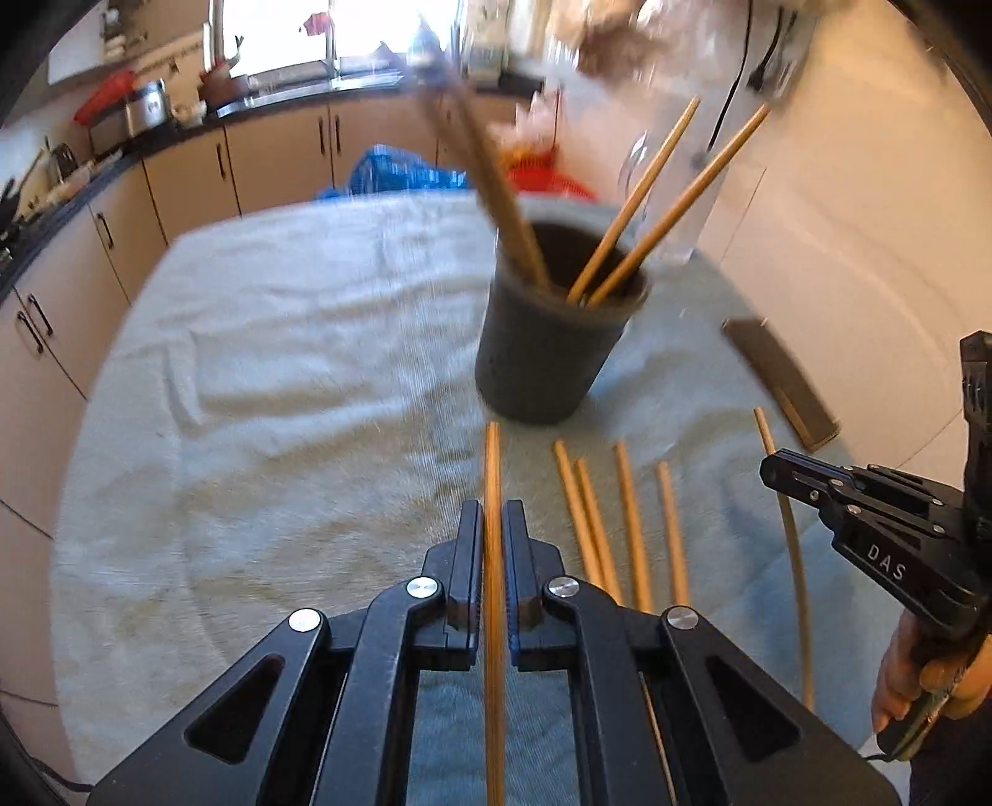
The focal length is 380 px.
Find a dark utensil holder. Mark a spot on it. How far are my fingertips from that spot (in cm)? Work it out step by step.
Where the fingertips would meet: at (492, 512), depth ≈ 13.1 cm
Dark utensil holder: at (545, 348), depth ≈ 18.2 cm
Ahead = object depth − fingertip depth = 18.2 − 13.1 = 5.1 cm
Right of the fingertips ≈ 2.6 cm
Down from the fingertips ≈ -6.6 cm
Total distance = √(ahead² + right² + down²) = √(5.1² + 2.6² + (-6.6)²) = 8.7 cm
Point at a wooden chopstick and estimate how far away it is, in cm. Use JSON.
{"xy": [625, 216], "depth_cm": 18.4}
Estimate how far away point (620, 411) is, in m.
0.251
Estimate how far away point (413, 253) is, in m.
0.329
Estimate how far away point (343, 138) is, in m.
0.938
